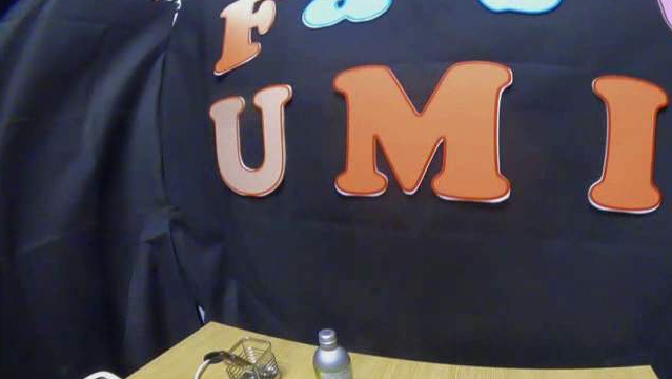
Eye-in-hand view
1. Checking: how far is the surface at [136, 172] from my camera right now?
1052 millimetres
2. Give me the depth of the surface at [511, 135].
554 millimetres
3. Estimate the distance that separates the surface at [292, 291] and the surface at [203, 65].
808 millimetres
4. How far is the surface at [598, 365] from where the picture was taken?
493 millimetres
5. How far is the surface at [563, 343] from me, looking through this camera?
536 millimetres
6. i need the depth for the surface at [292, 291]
900 millimetres
